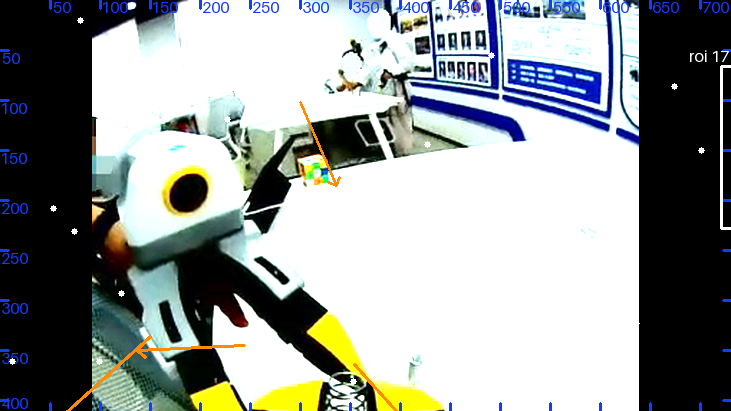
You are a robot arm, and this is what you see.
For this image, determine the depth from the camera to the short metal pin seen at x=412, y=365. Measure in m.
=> 0.21
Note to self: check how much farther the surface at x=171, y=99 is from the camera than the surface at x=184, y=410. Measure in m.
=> 3.39
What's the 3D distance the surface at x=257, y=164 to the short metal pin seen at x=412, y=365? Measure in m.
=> 2.87
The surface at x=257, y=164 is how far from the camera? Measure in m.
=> 2.81
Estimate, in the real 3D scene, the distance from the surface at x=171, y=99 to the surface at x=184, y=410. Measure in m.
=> 4.66
